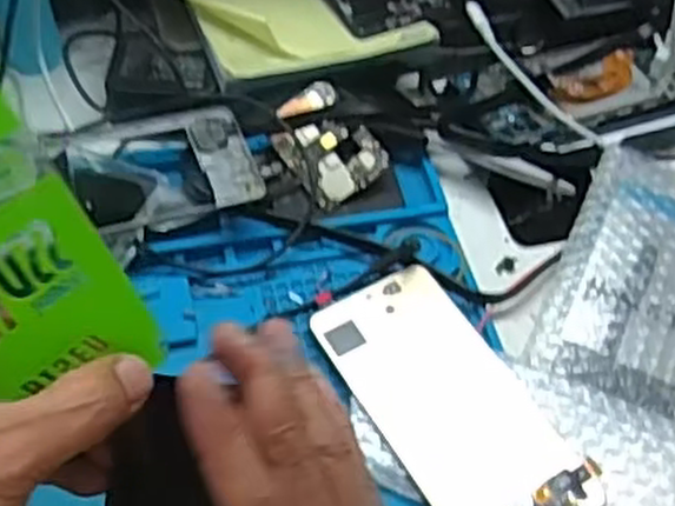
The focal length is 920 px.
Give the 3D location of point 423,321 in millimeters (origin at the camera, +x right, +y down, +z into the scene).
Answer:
(45, 36, 477)

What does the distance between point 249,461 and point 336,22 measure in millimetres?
338

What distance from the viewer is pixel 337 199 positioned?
52.9cm

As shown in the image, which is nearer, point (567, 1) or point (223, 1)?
point (223, 1)

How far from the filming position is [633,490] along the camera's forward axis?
41.3 cm

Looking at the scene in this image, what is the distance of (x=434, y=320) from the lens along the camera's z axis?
1.567 ft

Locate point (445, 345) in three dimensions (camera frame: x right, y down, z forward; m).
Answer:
(0.055, 0.047, 0.469)

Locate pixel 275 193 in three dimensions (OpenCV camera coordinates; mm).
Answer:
(-36, -34, 534)

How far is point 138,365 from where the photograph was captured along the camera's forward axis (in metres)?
0.343

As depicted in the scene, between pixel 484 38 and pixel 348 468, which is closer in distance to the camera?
pixel 348 468

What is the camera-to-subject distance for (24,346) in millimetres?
325

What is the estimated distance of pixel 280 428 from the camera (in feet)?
1.072

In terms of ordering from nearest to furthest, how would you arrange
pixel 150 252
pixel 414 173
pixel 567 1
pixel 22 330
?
pixel 22 330 < pixel 150 252 < pixel 414 173 < pixel 567 1

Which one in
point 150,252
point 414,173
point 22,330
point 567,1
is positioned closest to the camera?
point 22,330

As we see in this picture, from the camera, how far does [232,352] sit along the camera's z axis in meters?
0.339

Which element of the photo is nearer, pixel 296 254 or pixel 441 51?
pixel 296 254

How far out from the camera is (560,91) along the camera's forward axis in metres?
0.578

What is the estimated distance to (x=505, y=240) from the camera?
0.535m

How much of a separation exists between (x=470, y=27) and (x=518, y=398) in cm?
26.7

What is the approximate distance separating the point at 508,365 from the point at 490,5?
27.6 centimetres

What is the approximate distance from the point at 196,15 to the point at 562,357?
0.298m

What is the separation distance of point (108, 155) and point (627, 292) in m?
0.298

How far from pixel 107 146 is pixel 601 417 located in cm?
30.7
